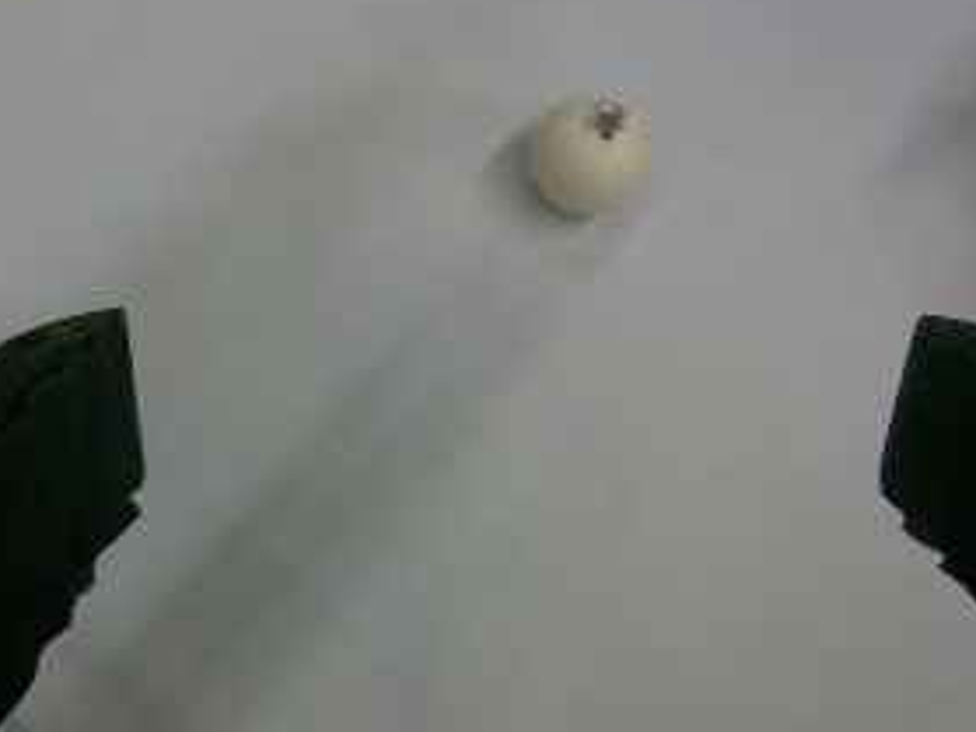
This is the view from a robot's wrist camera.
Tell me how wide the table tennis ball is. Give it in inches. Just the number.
1.5

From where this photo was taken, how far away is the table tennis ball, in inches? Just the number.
9.6

